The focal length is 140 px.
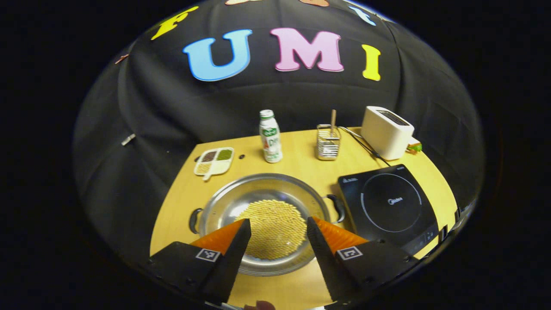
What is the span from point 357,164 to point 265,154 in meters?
0.329

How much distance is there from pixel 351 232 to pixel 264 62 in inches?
30.68

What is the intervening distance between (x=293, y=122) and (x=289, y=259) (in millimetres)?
705

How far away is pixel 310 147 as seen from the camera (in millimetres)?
544

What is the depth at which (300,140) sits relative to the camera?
1.978 ft

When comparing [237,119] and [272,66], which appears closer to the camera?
[272,66]

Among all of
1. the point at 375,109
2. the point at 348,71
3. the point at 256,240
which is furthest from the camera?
the point at 348,71

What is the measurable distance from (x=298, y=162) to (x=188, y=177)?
444 millimetres

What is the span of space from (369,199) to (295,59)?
0.696 meters

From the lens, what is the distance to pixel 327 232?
10.0 cm

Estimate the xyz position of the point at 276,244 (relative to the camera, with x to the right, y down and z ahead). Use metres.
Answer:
(0.002, 0.226, 0.258)

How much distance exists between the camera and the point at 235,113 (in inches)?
25.61

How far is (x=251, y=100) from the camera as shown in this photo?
0.623 meters

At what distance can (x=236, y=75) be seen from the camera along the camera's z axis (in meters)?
0.518

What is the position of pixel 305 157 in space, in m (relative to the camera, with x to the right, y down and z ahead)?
(0.112, 0.000, 0.501)

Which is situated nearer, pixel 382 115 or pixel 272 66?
pixel 382 115

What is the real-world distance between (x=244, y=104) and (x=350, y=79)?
1.956ft

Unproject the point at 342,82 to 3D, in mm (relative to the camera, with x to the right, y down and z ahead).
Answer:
(357, -456, 573)

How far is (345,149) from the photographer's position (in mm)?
506

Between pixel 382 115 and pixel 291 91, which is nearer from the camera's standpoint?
pixel 382 115

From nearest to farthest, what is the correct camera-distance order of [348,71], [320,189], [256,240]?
[256,240] < [320,189] < [348,71]

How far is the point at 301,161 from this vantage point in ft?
1.588

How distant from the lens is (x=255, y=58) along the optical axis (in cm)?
47.3
